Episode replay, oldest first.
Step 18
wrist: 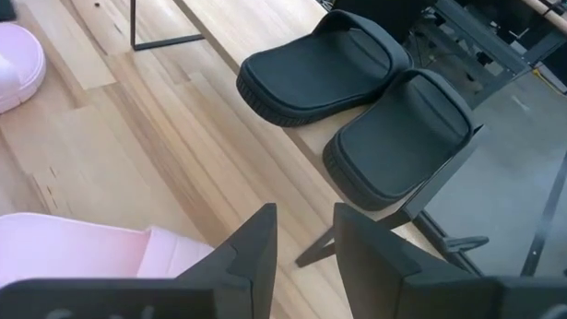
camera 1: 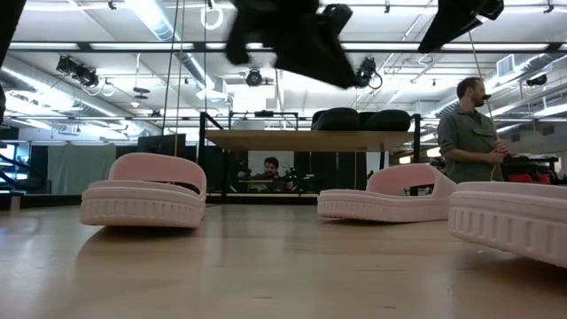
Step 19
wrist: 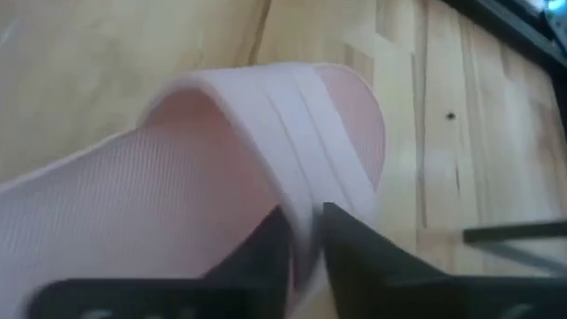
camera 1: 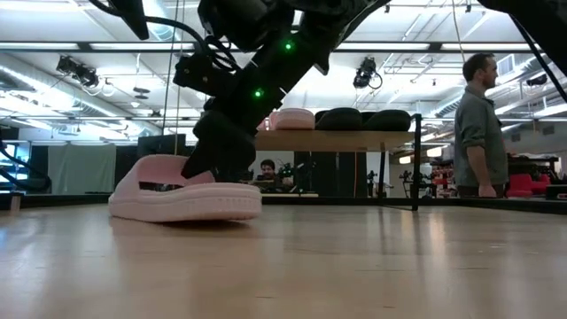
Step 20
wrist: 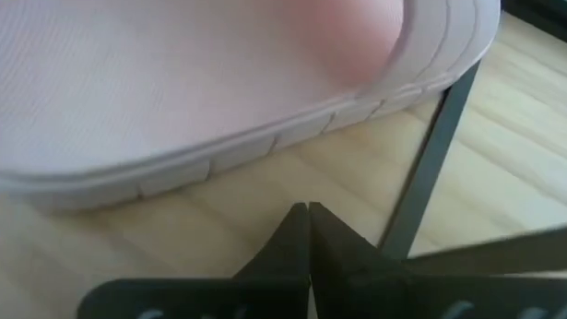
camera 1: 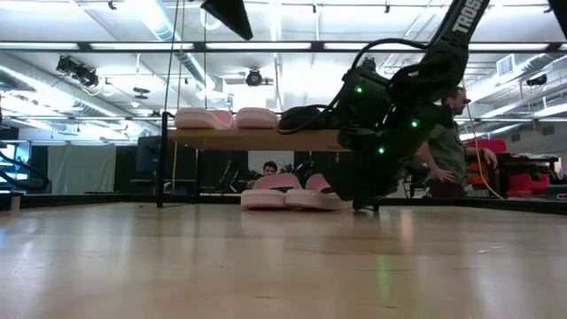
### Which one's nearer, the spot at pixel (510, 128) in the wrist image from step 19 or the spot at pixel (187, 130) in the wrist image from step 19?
I'd say the spot at pixel (187, 130) in the wrist image from step 19.

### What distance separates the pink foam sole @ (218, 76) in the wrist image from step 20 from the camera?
I'd estimate 11.9 centimetres.

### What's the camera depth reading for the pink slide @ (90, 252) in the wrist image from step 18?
I'd say 28.3 centimetres.

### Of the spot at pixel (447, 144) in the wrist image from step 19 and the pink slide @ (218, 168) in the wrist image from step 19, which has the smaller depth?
The pink slide @ (218, 168) in the wrist image from step 19 is closer.

